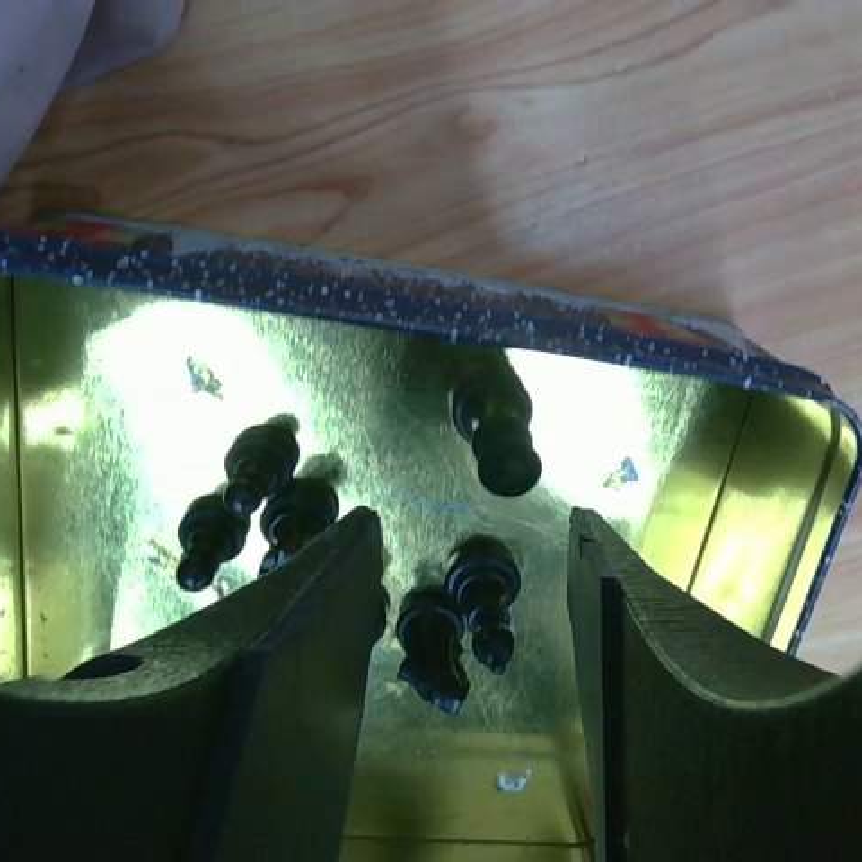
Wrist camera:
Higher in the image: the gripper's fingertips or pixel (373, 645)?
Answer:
the gripper's fingertips
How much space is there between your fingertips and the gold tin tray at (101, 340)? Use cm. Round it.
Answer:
9
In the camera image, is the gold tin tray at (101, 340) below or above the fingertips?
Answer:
above
